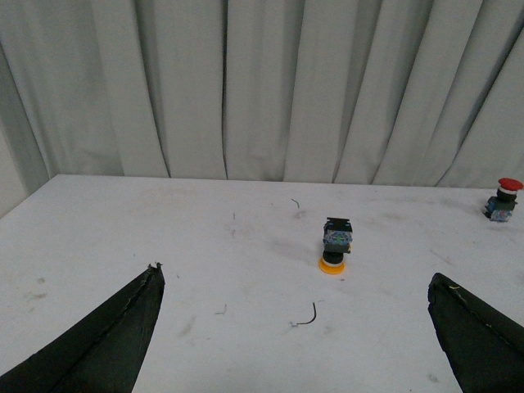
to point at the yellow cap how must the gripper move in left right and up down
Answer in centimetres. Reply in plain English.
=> Shift it 8.8 centimeters to the right and 25.4 centimeters down.
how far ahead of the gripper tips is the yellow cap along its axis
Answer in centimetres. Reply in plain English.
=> 28.4 centimeters in the pointing direction.
